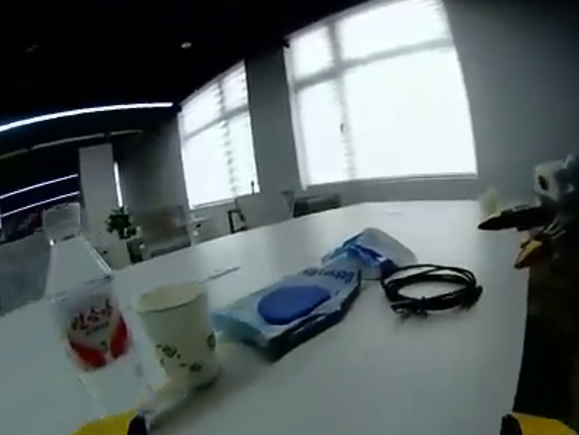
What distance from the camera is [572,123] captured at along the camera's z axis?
57.32 inches

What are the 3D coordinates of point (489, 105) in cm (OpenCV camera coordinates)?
(146.2, -94.2, 191.2)

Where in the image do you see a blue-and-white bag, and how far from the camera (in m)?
(366, 253), 0.481 m

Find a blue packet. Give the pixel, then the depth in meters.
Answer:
(290, 310), 0.354 meters

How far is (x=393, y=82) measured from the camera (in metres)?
2.473

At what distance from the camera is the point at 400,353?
0.802ft

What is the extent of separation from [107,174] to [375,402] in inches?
249.77

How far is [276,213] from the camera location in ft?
7.269

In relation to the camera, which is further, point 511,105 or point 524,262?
point 511,105

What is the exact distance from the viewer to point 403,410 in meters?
0.170

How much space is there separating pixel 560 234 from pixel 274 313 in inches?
15.60

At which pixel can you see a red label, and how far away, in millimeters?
[89,336], 165 millimeters

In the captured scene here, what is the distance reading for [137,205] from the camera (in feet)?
19.701

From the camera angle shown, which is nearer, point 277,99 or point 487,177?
point 487,177

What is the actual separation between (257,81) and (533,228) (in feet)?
11.883

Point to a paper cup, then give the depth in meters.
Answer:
(180,333), 0.225 meters

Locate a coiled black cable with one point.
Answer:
[432, 289]

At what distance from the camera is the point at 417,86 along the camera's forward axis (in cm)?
232.7

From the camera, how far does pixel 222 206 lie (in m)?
4.246

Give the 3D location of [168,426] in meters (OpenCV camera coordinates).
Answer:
(-0.102, 0.154, 0.187)

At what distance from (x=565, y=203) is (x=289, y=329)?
41.0cm

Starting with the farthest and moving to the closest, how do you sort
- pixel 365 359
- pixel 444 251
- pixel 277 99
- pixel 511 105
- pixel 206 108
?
pixel 206 108, pixel 277 99, pixel 511 105, pixel 444 251, pixel 365 359
